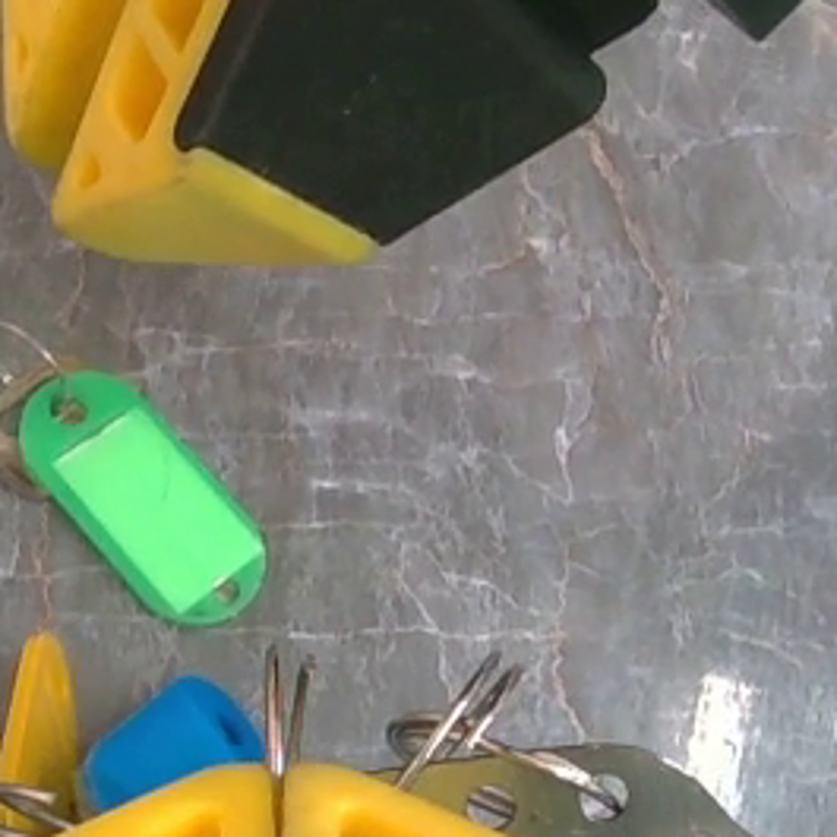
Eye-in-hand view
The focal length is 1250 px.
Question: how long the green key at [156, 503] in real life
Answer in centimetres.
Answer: 5

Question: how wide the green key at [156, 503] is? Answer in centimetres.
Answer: 2

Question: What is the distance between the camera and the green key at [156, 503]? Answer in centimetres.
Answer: 20

